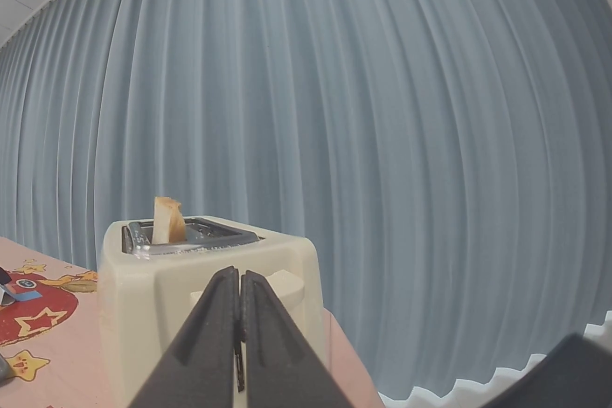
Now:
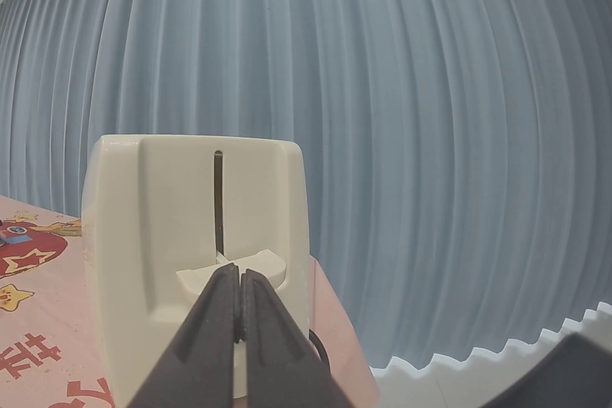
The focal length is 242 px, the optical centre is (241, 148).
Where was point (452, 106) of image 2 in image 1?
[458, 132]
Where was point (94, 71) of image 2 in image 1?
[100, 112]
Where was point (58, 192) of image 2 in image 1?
[66, 235]
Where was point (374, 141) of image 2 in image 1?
[383, 174]
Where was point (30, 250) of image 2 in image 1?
[41, 309]
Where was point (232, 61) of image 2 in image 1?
[236, 101]
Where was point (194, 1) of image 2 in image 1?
[196, 42]
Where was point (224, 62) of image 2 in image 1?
[227, 102]
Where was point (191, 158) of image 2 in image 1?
moved
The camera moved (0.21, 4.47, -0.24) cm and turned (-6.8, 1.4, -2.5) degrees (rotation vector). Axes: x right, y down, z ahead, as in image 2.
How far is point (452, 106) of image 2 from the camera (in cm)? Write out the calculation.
Same point in image 1: (458, 132)
Lens distortion: too large to triangulate
Depth by eye: about 68.1 cm
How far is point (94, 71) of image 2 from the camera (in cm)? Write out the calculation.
Same point in image 1: (100, 112)
Lens distortion: too large to triangulate
Depth by eye: about 113.8 cm
